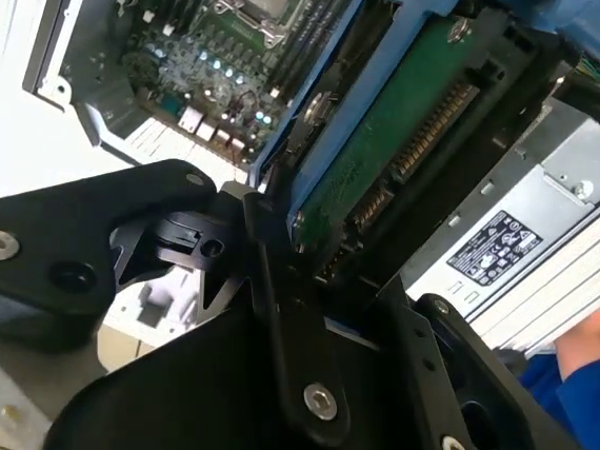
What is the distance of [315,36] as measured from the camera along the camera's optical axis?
397 millimetres

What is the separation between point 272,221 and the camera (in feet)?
0.36

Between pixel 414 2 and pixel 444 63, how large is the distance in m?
0.03

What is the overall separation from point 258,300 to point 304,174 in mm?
56

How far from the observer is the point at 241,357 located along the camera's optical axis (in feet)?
0.24

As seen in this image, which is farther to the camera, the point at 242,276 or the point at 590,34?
the point at 242,276

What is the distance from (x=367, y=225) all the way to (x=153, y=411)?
60mm

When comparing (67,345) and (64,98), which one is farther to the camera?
(64,98)

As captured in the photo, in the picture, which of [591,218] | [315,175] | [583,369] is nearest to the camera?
[315,175]

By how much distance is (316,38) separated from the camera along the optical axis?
398 millimetres

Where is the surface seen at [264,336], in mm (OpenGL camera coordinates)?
(-6, -20, -74)

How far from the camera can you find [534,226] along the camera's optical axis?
1.101 ft

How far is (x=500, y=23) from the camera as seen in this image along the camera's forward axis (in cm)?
7.8

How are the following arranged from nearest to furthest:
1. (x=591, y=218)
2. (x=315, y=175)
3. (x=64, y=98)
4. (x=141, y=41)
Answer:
(x=315, y=175) < (x=64, y=98) < (x=591, y=218) < (x=141, y=41)

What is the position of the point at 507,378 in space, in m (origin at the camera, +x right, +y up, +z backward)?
(0.049, -0.036, -0.097)

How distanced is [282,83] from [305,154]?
30.4cm

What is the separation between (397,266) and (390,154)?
0.089 ft

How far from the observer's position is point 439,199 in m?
0.09

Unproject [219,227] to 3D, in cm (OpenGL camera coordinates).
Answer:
(-2.0, -0.1, -10.3)

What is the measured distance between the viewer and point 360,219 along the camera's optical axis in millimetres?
99

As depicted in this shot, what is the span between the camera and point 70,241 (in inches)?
2.75

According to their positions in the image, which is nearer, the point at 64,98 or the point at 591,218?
the point at 64,98

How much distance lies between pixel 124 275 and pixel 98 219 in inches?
0.72
